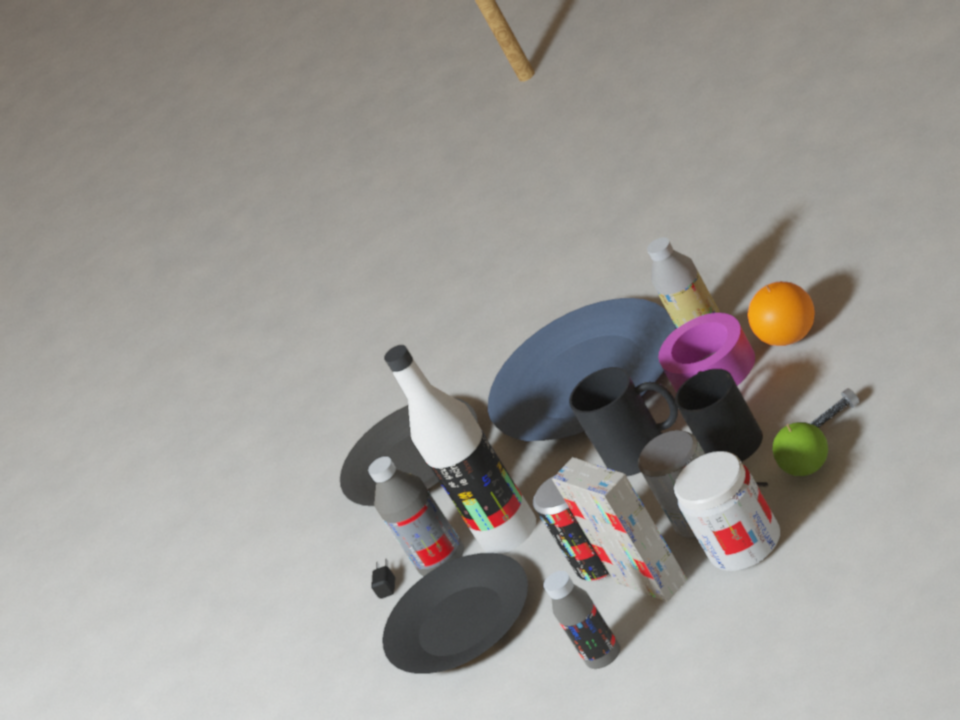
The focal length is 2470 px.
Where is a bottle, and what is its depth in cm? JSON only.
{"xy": [414, 517], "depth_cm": 298.8}
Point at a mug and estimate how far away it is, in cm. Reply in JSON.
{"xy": [718, 414], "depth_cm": 289.2}
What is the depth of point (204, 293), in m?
3.870
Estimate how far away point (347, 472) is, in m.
3.269
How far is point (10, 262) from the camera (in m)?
4.282
